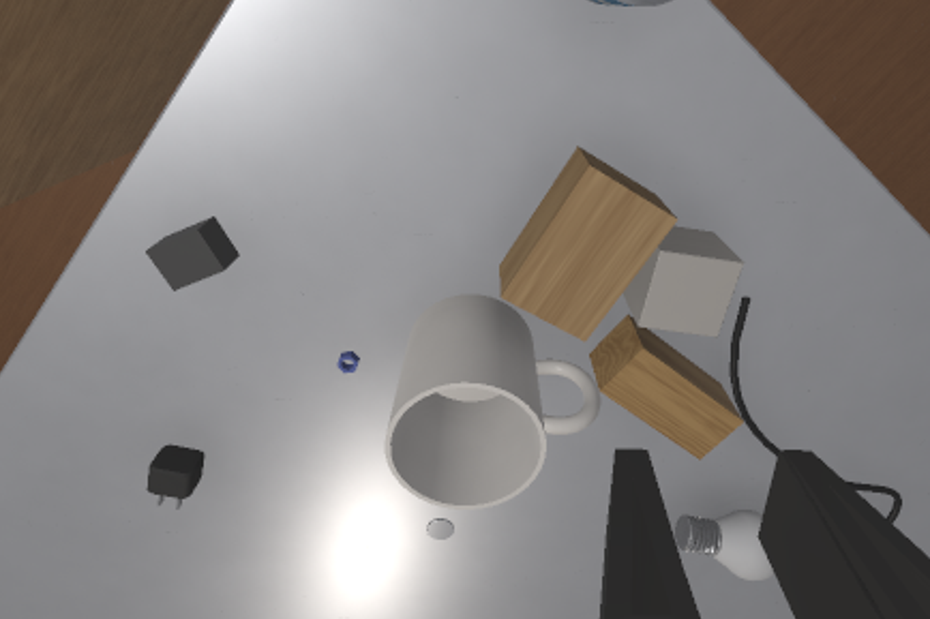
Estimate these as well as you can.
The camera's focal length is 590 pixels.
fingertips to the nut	35 cm
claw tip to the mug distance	32 cm
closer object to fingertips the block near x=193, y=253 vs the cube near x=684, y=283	the cube
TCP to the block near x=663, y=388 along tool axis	24 cm
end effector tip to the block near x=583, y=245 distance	25 cm
